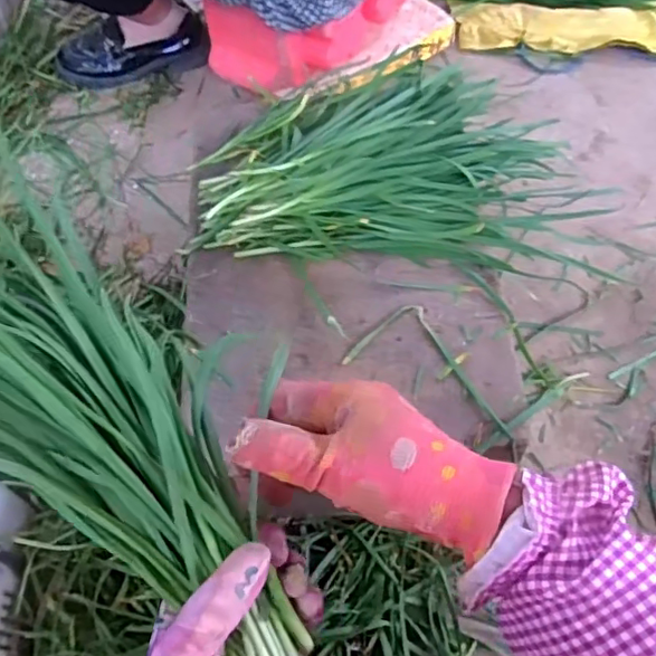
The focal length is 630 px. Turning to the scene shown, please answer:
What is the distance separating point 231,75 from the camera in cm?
105.3

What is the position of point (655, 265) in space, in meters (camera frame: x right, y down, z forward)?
(0.440, -0.084, 0.845)

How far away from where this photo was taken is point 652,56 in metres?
1.04

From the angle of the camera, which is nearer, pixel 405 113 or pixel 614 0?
pixel 405 113

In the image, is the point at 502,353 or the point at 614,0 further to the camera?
the point at 614,0

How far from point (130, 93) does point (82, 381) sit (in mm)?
876

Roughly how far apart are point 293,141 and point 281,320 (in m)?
0.18

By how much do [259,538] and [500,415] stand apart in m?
0.28

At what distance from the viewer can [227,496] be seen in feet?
1.07

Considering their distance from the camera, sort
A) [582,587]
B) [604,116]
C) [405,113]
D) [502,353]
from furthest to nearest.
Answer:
[604,116] → [405,113] → [502,353] → [582,587]

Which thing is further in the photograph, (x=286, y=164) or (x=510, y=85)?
(x=510, y=85)

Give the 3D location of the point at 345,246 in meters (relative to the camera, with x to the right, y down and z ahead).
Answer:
(0.017, -0.078, 0.608)

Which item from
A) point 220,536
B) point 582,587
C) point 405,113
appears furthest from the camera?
point 405,113

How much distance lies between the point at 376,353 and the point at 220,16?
71.7 centimetres

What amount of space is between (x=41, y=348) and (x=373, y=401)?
168 millimetres

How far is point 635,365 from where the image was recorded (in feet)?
2.55

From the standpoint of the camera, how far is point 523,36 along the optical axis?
106.5cm

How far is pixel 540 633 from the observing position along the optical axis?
278mm

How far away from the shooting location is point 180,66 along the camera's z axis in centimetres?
108.0

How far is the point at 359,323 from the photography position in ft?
1.88

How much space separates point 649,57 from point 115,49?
0.87 meters

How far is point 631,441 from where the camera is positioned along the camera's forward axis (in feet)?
2.39

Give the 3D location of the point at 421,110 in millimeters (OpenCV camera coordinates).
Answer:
(99, -230, 677)
